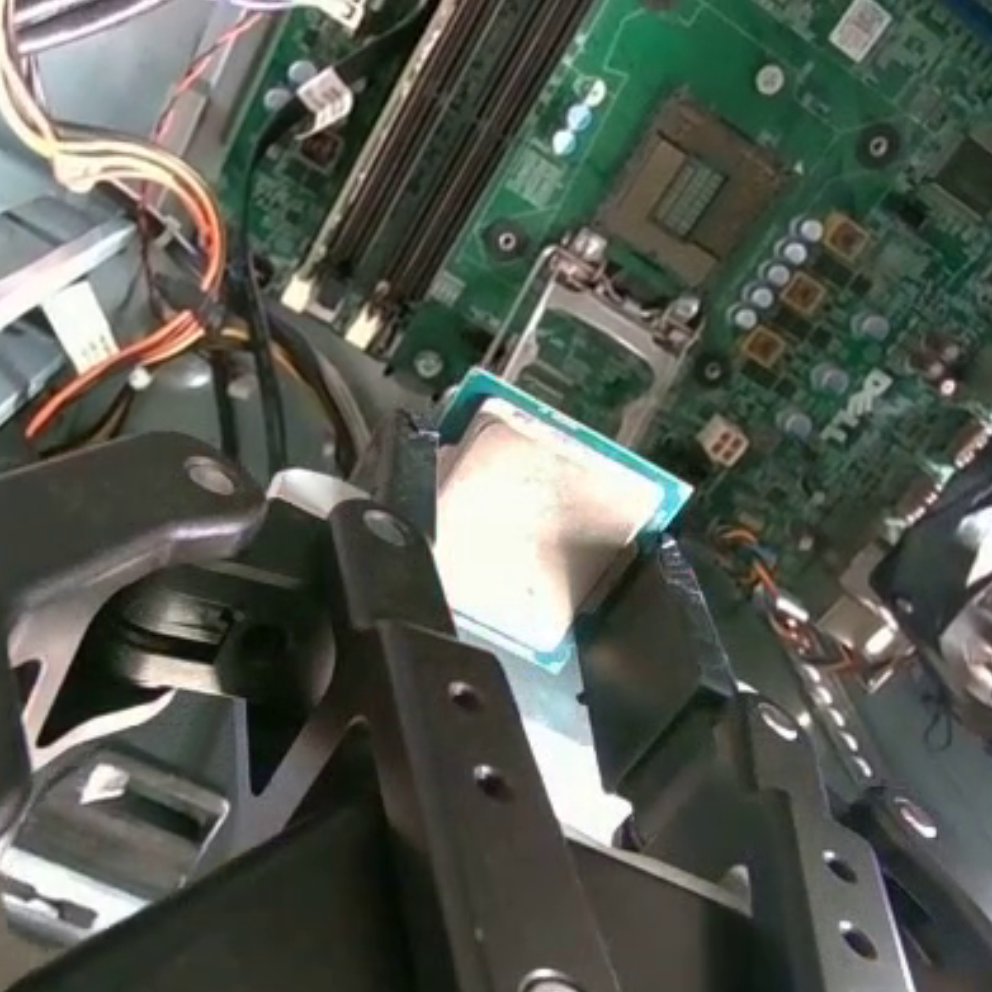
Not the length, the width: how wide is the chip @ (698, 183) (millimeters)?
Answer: 41 mm or so.
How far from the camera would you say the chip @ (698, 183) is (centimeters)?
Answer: 28.2 cm from the camera.
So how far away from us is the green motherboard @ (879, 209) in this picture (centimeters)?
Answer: I'd say 28.7 cm.
